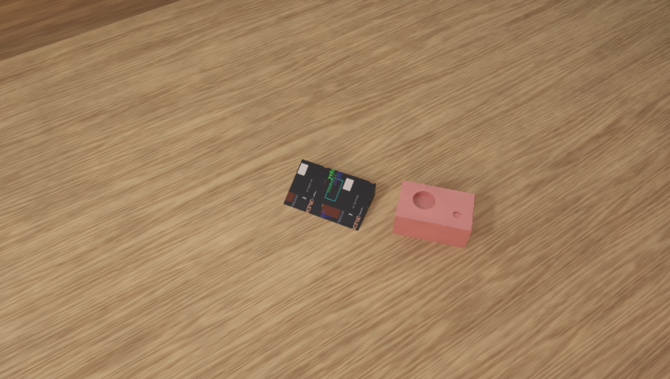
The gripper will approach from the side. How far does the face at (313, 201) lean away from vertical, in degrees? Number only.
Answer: 67
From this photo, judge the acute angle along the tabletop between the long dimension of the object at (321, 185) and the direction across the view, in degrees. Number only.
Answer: 24
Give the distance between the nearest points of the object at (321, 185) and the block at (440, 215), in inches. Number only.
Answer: 1.1
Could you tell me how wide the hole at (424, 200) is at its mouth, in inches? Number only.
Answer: 0.9
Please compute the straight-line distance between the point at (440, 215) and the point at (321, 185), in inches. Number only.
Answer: 5.2
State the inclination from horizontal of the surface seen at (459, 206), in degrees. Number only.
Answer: 0
